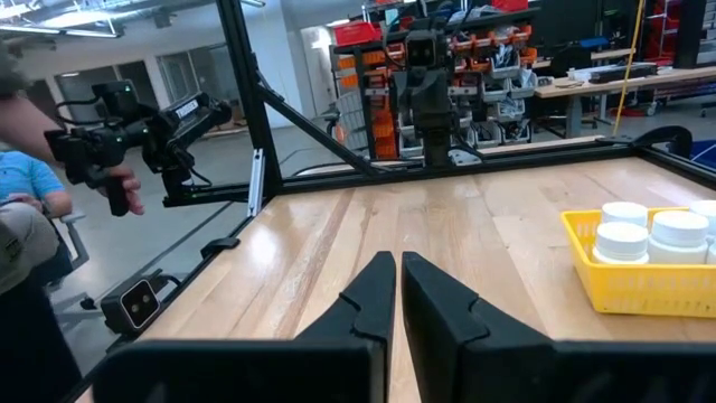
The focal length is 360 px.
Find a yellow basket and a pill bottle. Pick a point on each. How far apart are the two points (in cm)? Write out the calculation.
Yellow basket: pixel (669, 290), depth: about 29.3 cm
Pill bottle: pixel (622, 236), depth: about 30.3 cm
Difference across the image: about 5.3 cm
Depth difference = 30.3 - 29.3 = 1.0 cm
Distance = sqrt(difference across the image^2 + depth difference^2) = sqrt(5.3^2 + 1.0^2) = 5.4 cm
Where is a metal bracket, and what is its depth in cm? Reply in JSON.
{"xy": [260, 162], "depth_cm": 75.9}
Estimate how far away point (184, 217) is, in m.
3.124
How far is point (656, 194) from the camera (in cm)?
51.4
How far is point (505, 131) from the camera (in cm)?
231.4
